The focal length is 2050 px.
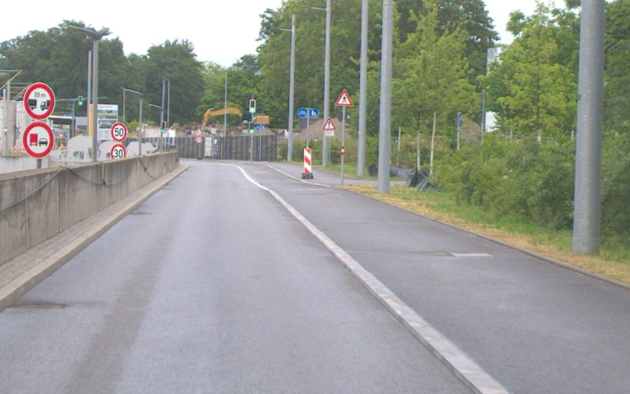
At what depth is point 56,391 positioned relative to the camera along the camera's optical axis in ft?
39.0

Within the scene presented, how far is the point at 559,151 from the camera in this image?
127 ft

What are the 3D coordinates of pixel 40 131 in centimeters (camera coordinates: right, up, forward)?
(-434, 103, 3227)

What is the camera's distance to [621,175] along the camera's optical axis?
28.5 meters

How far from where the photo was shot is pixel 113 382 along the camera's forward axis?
12.3 meters

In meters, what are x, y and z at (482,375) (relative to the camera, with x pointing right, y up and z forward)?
(1.05, -1.11, 12.80)

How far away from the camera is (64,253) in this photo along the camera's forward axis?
77.7 ft

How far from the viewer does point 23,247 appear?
2334 centimetres

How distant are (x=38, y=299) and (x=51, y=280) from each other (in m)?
2.51

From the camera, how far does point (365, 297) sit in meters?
19.3

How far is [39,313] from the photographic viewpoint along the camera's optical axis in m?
16.9

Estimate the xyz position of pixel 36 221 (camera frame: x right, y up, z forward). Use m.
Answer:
(-3.38, -0.30, 24.76)

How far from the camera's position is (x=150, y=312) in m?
17.3
